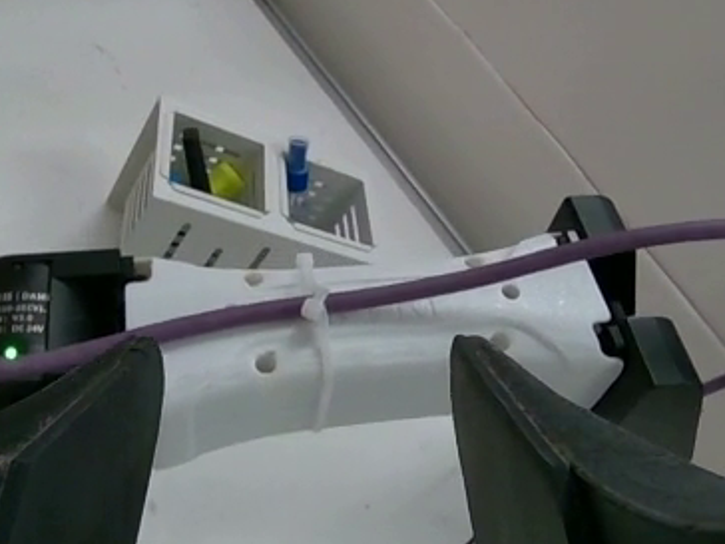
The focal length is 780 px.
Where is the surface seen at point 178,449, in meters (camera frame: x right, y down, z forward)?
(-0.063, 0.060, 0.263)

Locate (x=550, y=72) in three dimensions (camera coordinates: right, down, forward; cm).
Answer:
(20.0, -21.2, 83.4)

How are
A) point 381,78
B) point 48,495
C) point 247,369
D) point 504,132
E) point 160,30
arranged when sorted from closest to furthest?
1. point 48,495
2. point 247,369
3. point 160,30
4. point 504,132
5. point 381,78

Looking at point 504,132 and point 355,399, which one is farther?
point 504,132

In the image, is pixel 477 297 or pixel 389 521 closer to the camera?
pixel 477 297

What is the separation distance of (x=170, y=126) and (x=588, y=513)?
52.5 centimetres

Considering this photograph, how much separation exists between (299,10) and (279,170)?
50.1 centimetres

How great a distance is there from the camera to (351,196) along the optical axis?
2.129 ft

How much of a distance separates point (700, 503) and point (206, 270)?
0.749 feet

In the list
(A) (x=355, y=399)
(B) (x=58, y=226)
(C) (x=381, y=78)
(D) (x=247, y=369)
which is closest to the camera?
(D) (x=247, y=369)

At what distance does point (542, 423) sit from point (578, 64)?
2.556 ft

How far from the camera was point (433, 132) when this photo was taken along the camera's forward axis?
37.13 inches

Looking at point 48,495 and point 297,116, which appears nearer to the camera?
point 48,495

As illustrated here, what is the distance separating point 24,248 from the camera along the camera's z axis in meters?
0.582

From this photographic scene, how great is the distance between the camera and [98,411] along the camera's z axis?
10.8cm

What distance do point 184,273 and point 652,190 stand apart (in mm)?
641

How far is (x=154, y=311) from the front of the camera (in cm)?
26.4

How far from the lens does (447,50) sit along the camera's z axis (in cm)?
90.2

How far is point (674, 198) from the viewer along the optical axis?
2.591ft

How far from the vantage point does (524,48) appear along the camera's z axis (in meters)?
0.843

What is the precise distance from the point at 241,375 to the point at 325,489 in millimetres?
373

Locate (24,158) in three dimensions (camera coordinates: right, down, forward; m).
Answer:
(-0.278, -0.094, 0.629)

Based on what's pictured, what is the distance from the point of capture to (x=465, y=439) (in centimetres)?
13.4
